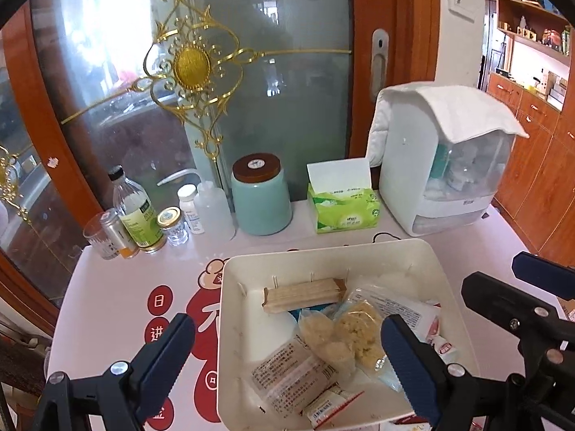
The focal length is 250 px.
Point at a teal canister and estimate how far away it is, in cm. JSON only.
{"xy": [261, 195], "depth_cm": 42.8}
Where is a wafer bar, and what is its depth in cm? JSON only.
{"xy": [303, 295], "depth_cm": 37.0}
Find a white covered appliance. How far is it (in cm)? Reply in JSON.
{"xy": [442, 164], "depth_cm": 34.7}
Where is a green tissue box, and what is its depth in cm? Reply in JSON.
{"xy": [344, 209], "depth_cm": 45.4}
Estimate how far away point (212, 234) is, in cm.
48.4
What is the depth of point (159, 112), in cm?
37.7
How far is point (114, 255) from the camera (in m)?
0.49
